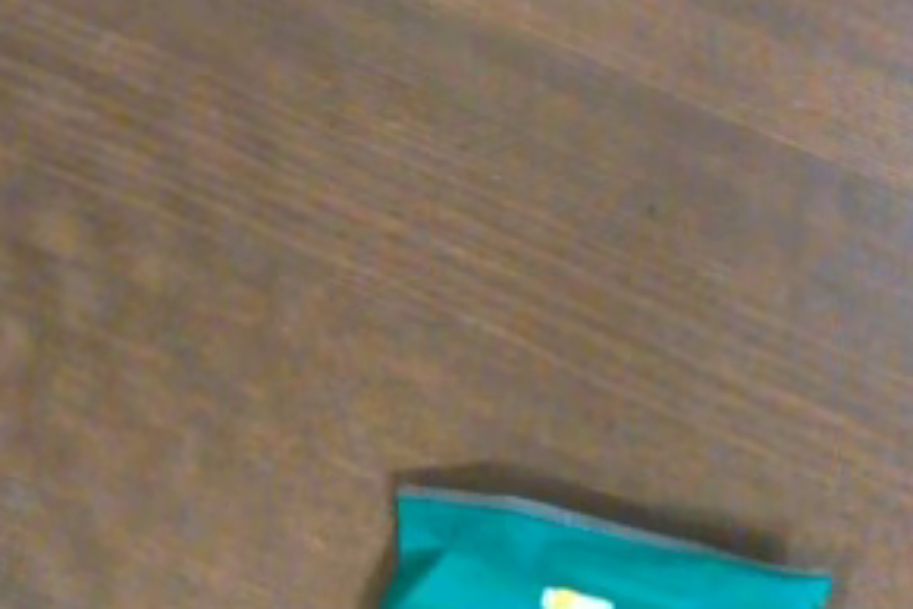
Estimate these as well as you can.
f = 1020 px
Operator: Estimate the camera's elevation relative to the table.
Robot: 13.3 inches
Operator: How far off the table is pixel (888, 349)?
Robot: 0.0 inches
